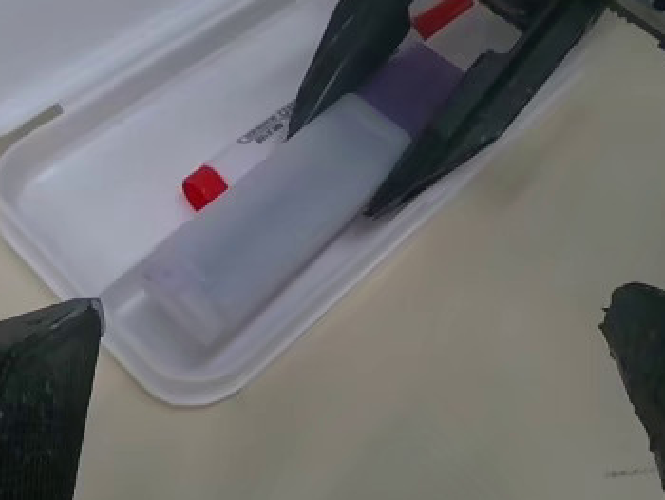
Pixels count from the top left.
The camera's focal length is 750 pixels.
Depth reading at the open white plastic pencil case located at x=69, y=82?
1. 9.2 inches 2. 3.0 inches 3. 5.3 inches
1
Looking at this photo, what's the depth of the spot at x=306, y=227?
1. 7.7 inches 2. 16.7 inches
1
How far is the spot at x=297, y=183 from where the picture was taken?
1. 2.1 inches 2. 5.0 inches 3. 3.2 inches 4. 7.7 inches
4
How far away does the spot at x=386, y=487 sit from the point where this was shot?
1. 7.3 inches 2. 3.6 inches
1
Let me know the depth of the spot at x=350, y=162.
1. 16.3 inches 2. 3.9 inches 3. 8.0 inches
3
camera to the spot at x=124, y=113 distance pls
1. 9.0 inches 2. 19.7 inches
1
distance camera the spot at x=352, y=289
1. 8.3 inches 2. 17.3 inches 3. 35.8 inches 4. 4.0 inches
1
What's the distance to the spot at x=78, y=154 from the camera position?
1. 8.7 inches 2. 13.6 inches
1
